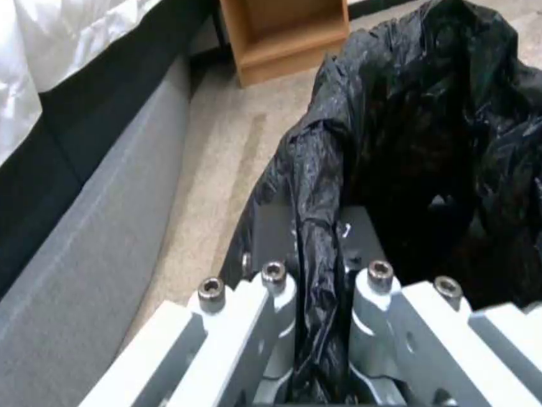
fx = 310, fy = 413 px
From the camera, how far is the point at (x=114, y=108), in mm? Tell me briefly.
=> About 616 mm.
Distance of the point at (x=31, y=184) relative to the point at (x=332, y=342), in mm? Tell me briefly.
=> My estimate is 487 mm.
Is it more than 500 mm from the camera to the point at (x=232, y=139)? Write 1 for yes and 0 for no.
=> 1
In this picture, how far from the camera is the point at (x=175, y=227), in mm? Tell me briefly.
=> 711 mm.
The point at (x=332, y=342) closer than 60 mm to the lens? Write 1 for yes and 0 for no.
=> 0
What's the 3D distance the point at (x=232, y=139) to the point at (x=114, y=108), in mm? Tell me briefly.
=> approx 346 mm
Is the point at (x=31, y=184) in excess of 200 mm from the lens? Write 1 for yes and 0 for no.
=> 1
